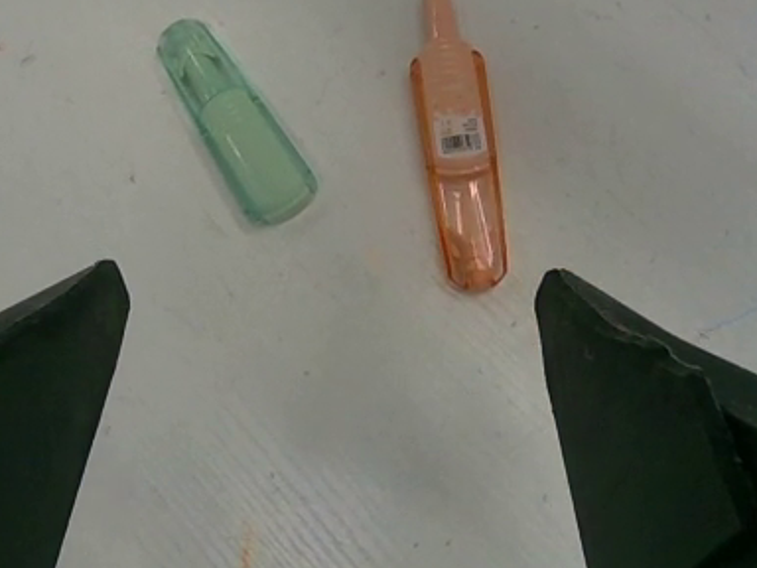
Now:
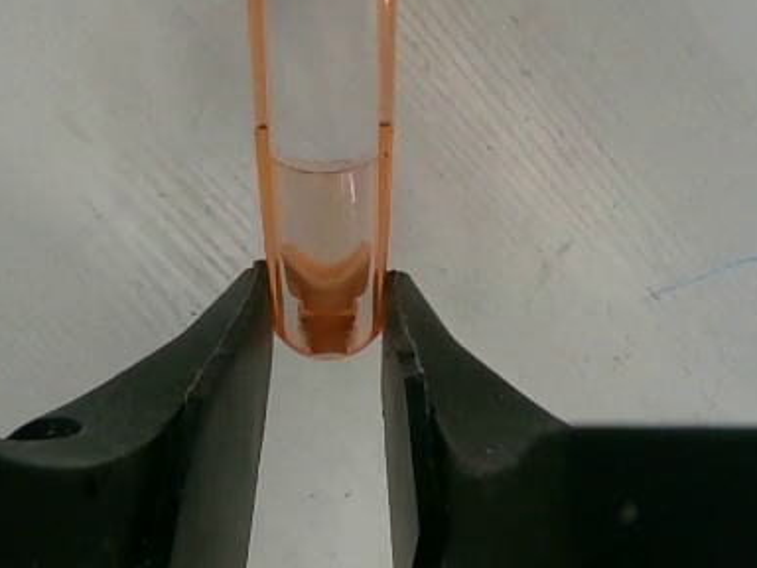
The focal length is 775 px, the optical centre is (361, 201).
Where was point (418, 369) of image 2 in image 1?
on the gripper
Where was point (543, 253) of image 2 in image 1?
hidden
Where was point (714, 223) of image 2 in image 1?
[742, 269]
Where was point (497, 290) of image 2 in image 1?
hidden
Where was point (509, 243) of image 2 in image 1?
hidden
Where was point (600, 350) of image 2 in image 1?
hidden
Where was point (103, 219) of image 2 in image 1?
[233, 298]
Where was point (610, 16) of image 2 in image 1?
[621, 113]
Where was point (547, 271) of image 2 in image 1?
hidden
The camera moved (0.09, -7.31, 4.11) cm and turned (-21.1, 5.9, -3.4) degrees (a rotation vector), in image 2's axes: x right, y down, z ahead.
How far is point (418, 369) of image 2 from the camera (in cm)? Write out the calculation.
Match in image 1: it moves with the camera, so can't triangulate
Estimated depth ≈ 9.4 cm
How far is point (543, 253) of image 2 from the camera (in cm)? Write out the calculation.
Match in image 1: hidden, so can't triangulate
Estimated depth ≈ 21.9 cm
